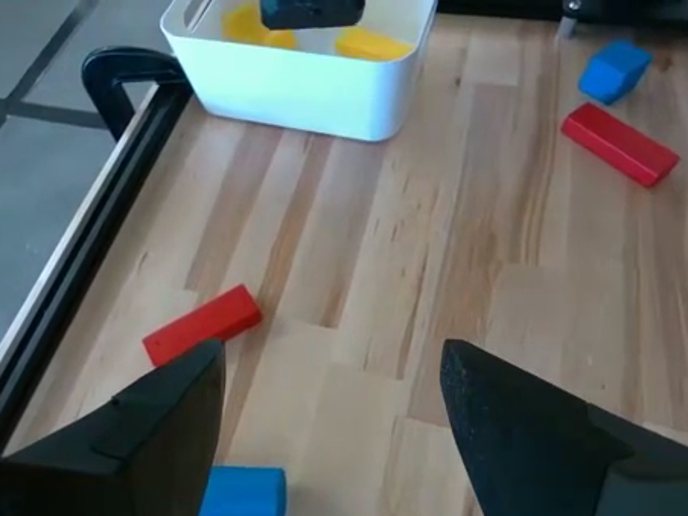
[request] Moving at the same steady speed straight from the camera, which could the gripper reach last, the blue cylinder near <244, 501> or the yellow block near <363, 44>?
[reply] the yellow block
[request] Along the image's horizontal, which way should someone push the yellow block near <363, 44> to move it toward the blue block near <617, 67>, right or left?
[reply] right
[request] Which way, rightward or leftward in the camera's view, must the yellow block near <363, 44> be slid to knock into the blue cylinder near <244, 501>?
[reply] leftward
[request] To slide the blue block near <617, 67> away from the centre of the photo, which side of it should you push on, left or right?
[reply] left
